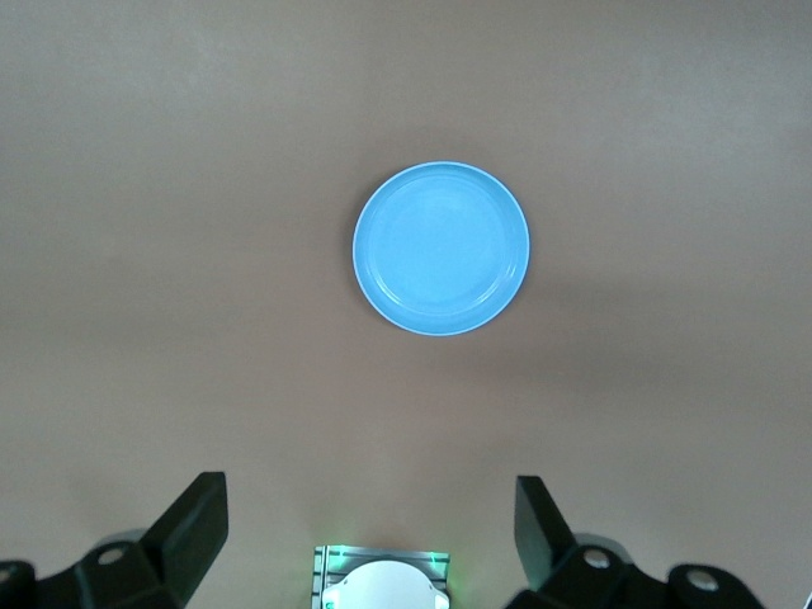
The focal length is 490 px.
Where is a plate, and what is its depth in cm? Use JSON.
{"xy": [440, 244], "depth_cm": 57.0}
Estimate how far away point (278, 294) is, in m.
0.588
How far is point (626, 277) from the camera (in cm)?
59.2
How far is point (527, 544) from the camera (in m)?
0.133
